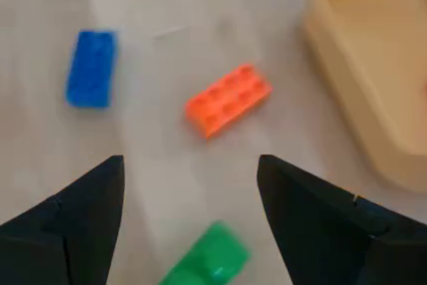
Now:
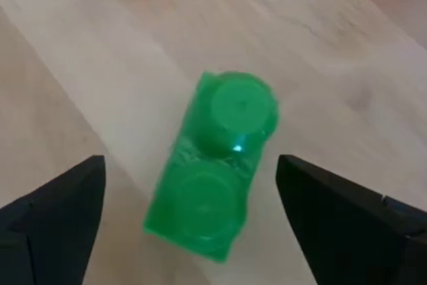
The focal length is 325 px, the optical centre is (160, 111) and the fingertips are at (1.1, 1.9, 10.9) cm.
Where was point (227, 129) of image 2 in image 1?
[212, 261]
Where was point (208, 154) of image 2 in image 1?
[197, 272]
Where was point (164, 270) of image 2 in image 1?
out of view
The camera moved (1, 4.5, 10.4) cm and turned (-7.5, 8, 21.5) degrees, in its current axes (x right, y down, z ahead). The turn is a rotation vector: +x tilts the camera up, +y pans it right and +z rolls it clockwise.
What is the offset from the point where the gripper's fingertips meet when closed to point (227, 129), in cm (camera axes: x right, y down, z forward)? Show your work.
Match in image 1: (212, 261)
Lens distortion: small
With the camera's turn undone = (212, 261) rotated by (7.5, -8, -21.5) degrees = (206, 191)
Disparity in y = 191 − 129 = 62 px
Pixels from centre = 191 − 111 = 80 px
Depth = (focal length × move down − pixels from centre × move ahead) / disparity = (325 × 4.5 − 80 × 10.4) / 62 = (1462.5 − 832) / 62 = 630.5 / 62 = 10.2 cm
Right of the camera = (x − centre x) × depth / focal length = (227 − 160) × 10.2 / 325 = 2.1 cm
Down from the camera = (y − centre y) × depth / focal length = (129 − 111) × 10.2 / 325 = 0.6 cm
Offset = (right, down, depth) − fingertips = (2.1, 0.6, 10.2) − (1.1, 1.9, 10.9) = (1.0, -1.3, -0.7) cm
Would closing now pinch that exact spot? maybe
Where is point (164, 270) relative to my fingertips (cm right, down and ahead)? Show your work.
Match in image 1: out of view, so can't triangulate
Depth ≈ 12.3 cm
Right of the camera = (x − centre x) × depth / focal length = (164 − 160) × 12.3 / 325 = 0.2 cm
Down from the camera = (y − centre y) × depth / focal length = (270 − 111) × 12.3 / 325 = 6.0 cm
Offset = (right, down, depth) − fingertips = (0.2, 6.0, 12.3) − (1.1, 1.9, 10.9) = (-0.9, 4.1, 1.4) cm
Would closing now pinch that exact spot? no
